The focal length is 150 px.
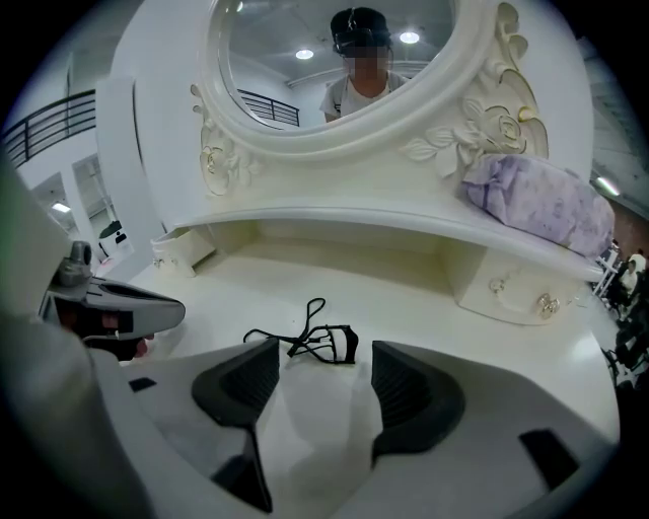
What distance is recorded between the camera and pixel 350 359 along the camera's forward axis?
10.3 centimetres

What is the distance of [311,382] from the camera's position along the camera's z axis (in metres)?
0.094

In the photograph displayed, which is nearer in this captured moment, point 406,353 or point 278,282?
point 406,353

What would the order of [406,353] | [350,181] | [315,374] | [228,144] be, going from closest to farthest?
[406,353] < [315,374] < [350,181] < [228,144]

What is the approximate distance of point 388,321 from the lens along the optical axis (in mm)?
130

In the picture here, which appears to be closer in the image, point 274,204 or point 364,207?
point 364,207

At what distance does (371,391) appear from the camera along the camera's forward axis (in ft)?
0.276

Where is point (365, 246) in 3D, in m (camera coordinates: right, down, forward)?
(0.067, -0.031, 0.243)

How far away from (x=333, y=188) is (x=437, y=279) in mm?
195

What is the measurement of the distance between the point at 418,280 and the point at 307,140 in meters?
0.239

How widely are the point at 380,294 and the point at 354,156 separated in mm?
182

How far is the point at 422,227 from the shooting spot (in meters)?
0.096

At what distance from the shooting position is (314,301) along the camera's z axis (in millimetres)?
160

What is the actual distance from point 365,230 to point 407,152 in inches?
4.94

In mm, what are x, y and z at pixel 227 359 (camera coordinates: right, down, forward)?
(-42, 41, 54)

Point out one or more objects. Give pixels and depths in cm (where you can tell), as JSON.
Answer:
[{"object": "oval mirror", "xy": [304, 61]}, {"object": "eyelash curler", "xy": [322, 341], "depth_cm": 11.9}, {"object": "matching drawer", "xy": [517, 288]}]

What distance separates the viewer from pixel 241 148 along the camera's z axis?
23.5cm

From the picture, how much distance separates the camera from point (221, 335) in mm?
130
